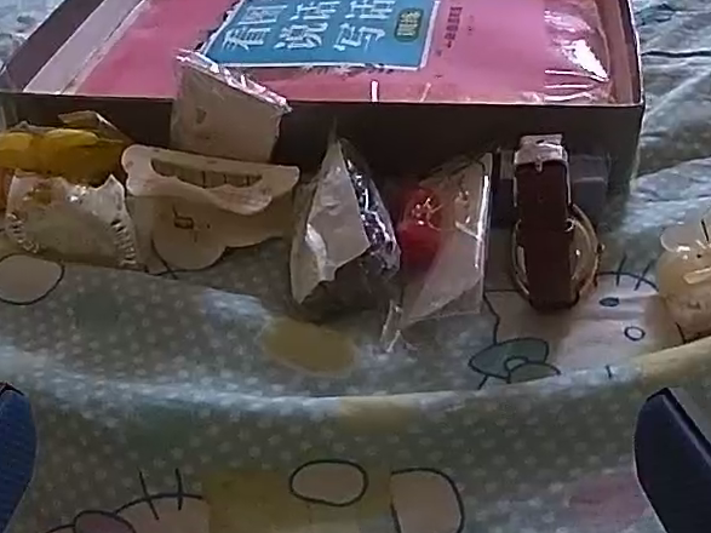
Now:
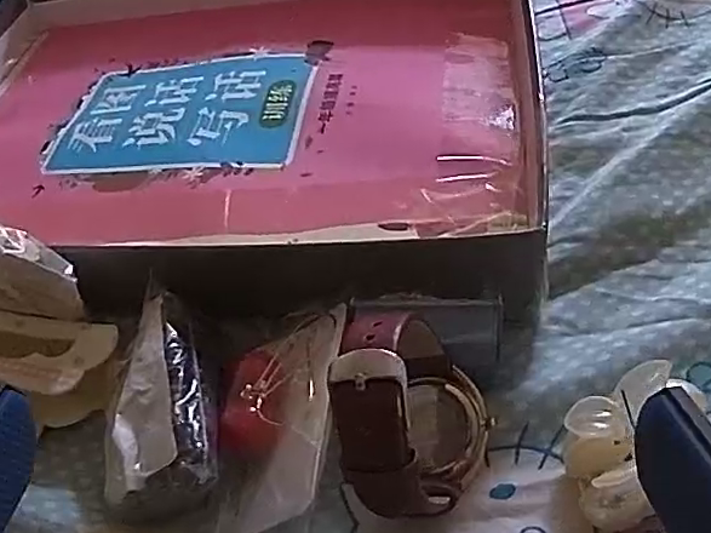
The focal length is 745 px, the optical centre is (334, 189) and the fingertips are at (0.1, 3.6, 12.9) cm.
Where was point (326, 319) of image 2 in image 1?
[475, 165]
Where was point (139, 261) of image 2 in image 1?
[325, 113]
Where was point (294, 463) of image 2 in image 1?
[460, 255]
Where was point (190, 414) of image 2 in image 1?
[377, 218]
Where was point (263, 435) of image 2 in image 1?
[431, 240]
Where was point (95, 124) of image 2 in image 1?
[244, 31]
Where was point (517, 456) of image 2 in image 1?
[618, 279]
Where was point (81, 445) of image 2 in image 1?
[259, 263]
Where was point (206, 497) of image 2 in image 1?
[378, 295]
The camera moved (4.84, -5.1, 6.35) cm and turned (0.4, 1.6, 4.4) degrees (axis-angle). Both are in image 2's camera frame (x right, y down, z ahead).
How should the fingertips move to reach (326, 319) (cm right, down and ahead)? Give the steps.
Match in image 1: (475, 165)
Lens distortion: small
With the camera's turn undone = (475, 165) rotated by (-0.4, -1.6, -4.4) degrees = (452, 160)
Disparity in y = 160 - 319 = -159 px
Pixels from centre = 160 - 189 = -29 px
Depth = (focal length × move down - pixels from centre × move ahead) / disparity = (745 × (-5.1) - (-29) × 6.35) / (-159) = (-3799.5 - (-184.15)) / (-159) = -3615.35 / (-159) = 22.7 cm
Right of the camera = (x - centre x) × depth / focal length = (326 - 334) × 22.7 / 745 = -0.2 cm
Down from the camera = (y - centre y) × depth / focal length = (319 - 189) × 22.7 / 745 = 4.0 cm
From the fingertips = (right, down, depth) - fingertips = (-0.2, 4.0, 22.7) - (0.1, 3.6, 12.9) = (-0.3, 0.4, 9.8) cm
Is that point where the fingertips would close? no
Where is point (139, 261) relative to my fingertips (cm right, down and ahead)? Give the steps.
Match in image 1: (325, 113)
Lens distortion: small
With the camera's turn undone = (325, 113) rotated by (-0.4, -1.6, -4.4) degrees = (299, 120)
Disparity in x = 299 - 139 = 160 px
Pixels from centre = 299 - 334 = -35 px
Depth = (focal length × move right - pixels from centre × move ahead) / disparity = (745 × 4.84 - (-35) × 6.35) / 160 = (3605.8 - (-222.25)) / 160 = 3828.05 / 160 = 23.9 cm
Right of the camera ≈ -6.4 cm
Down from the camera ≈ 2.4 cm
From the fingertips = (right, down, depth) - fingertips = (-6.4, 2.4, 23.9) - (0.1, 3.6, 12.9) = (-6.5, -1.2, 11.0) cm
Is that point where the fingertips would close? no
